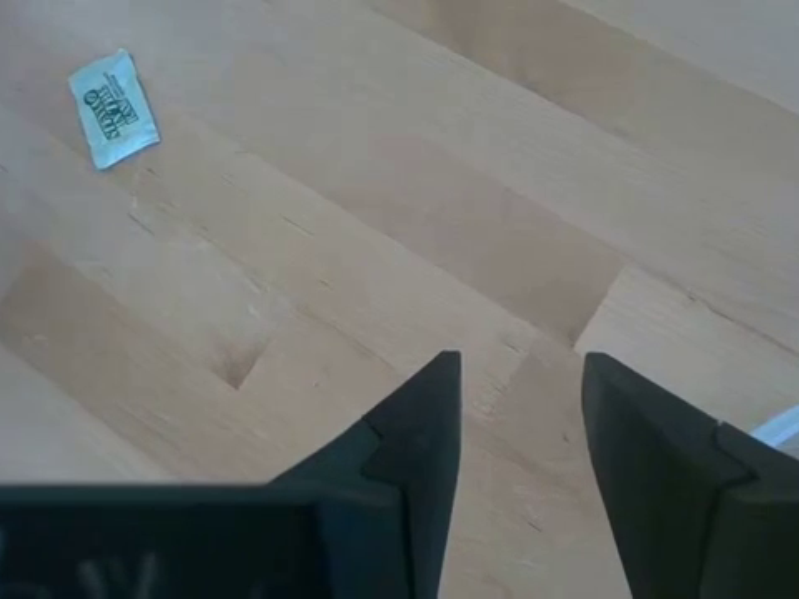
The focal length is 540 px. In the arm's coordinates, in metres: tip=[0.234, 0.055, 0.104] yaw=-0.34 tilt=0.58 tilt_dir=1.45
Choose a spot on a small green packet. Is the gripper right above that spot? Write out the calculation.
Small green packet: pixel (110, 97)
Where the gripper would land: (542, 402)
Gap right in the image ≈ -0.217 m
Gap up in the image ≈ 0.154 m
Image right, in the arm's axes = (cos(yaw), sin(yaw)) = (cos(-0.34), sin(-0.34)) = (0.943, -0.333)
Image up, in the arm's axes = (-sin(yaw), cos(yaw)) = (0.333, 0.943)
Move = gap right × image right + gap up × image up = -0.217 × (0.943, -0.333) + 0.154 × (0.333, 0.943) = (-0.153, 0.217) m
New position = tip + move = (0.234, 0.055) + (-0.153, 0.217) = (0.081, 0.272) m
Length of the move = √((-0.153)² + 0.217²) = 0.266 m
Lined up (within 0.02 m)? 0.266 ≥ 0.02, so no
